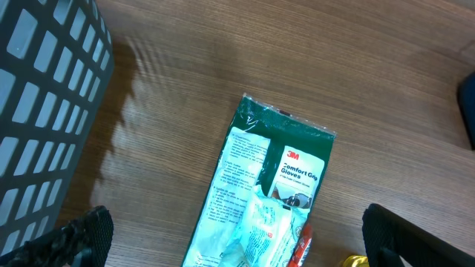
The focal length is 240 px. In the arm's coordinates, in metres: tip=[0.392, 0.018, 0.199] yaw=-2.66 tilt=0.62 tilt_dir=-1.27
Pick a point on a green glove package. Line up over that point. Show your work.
Green glove package: at (276, 149)
Going straight down, the gripper lands at: (217, 186)
Error right in the image ≈ 0.073 m
Error up in the image ≈ 0.045 m
Image right, in the arm's axes = (cos(yaw), sin(yaw)) = (cos(-2.66), sin(-2.66)) = (-0.886, -0.463)
Image up, in the arm's axes = (-sin(yaw), cos(yaw)) = (0.463, -0.886)
Move = error right * image right + error up * image up = 0.073 * (-0.886, -0.463) + 0.045 * (0.463, -0.886) = (-0.044, -0.074) m
Goal = tip + move = (0.392, 0.018) + (-0.044, -0.074) = (0.348, -0.056) m
Distance to move = sqrt((-0.044)^2 + (-0.074)^2) = 0.086 m
Lined up to begin with (within 0.02 m)? 0.086 >= 0.02, so no
